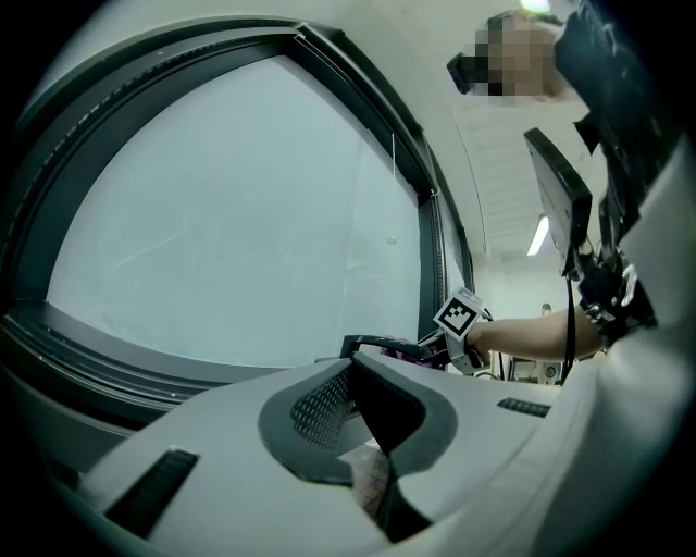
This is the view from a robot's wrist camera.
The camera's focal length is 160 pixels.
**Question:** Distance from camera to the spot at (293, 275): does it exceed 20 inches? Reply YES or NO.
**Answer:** NO

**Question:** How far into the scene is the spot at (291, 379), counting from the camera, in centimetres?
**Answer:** 7.6 centimetres

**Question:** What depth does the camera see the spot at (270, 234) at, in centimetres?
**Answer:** 21.5 centimetres

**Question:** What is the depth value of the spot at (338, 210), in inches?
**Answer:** 12.7 inches

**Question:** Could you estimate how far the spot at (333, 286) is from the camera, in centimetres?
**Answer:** 29.1 centimetres

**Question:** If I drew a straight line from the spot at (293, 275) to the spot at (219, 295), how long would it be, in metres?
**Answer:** 0.104 metres

